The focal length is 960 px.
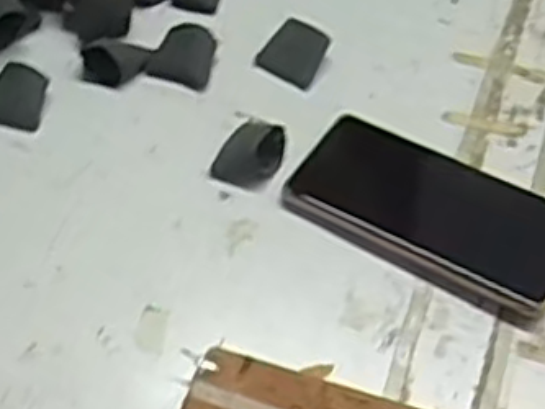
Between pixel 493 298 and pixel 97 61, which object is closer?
pixel 493 298

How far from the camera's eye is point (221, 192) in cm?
56.9

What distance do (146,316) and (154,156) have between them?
0.120 m

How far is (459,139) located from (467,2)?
0.411 feet

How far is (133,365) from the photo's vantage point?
499mm

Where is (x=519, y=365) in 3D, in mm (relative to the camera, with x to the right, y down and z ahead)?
(126, 83, 494)

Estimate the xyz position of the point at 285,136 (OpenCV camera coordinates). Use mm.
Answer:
(8, -41, 581)

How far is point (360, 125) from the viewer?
588 millimetres

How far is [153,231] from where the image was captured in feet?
1.811

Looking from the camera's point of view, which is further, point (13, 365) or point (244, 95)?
point (244, 95)

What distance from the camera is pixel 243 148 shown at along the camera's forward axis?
0.567 metres

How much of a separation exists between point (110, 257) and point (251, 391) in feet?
0.409

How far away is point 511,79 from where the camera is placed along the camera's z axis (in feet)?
2.033

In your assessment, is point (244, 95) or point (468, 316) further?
point (244, 95)

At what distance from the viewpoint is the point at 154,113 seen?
61.2 cm

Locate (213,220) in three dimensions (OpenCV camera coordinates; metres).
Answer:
(-0.034, 0.009, 0.558)

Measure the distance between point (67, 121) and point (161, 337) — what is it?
17.4cm

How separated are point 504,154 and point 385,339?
147 millimetres

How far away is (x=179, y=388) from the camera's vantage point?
48.6 centimetres

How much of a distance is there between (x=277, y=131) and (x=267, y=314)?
0.401 ft

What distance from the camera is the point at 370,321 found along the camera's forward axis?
1.690ft
